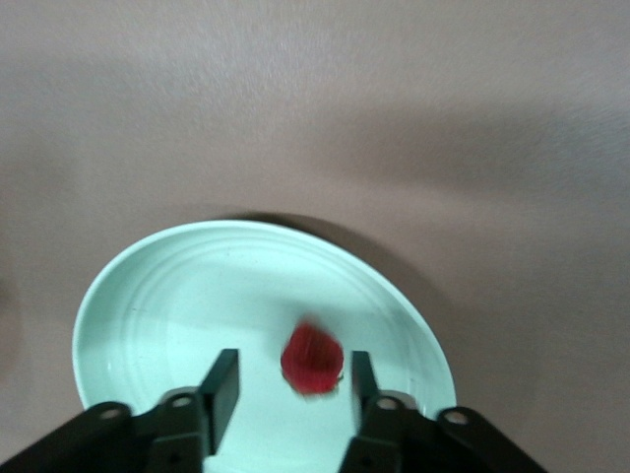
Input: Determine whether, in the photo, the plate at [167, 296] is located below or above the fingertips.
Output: Above
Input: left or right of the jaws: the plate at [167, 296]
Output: Left
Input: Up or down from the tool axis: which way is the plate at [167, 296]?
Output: Up
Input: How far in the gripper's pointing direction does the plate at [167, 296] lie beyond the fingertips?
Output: 1.6 inches
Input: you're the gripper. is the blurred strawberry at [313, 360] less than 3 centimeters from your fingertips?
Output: Yep
